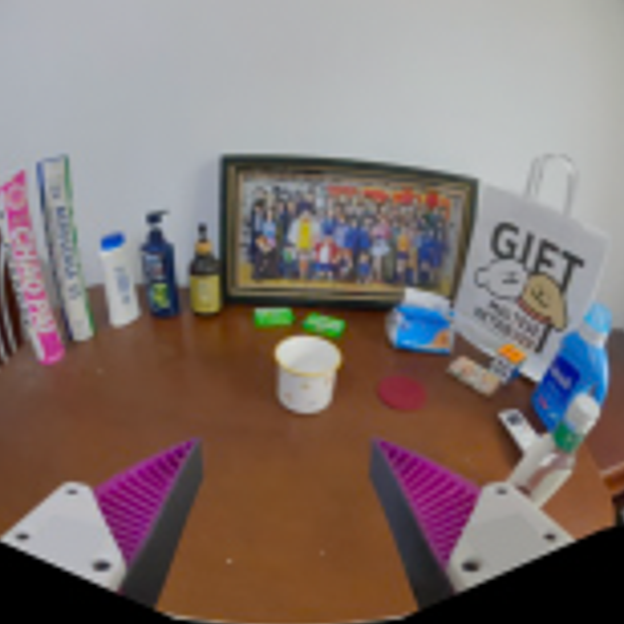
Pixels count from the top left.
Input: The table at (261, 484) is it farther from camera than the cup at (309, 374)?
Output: No
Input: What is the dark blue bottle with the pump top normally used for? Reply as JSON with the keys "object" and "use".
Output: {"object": "pump bottle", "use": "dispensing a liquid such as soap or lotion"}
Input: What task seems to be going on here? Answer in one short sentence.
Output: An open gripper seems to be about to handle something on a cluttered table, perhaps the white cup.
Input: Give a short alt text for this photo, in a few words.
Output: Gripper facing assorted items on a wooden table
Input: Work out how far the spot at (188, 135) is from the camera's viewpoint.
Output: 71.9cm
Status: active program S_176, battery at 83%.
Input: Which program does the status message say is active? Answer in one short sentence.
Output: The active program is S_176.
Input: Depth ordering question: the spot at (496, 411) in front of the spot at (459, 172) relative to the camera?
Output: Yes
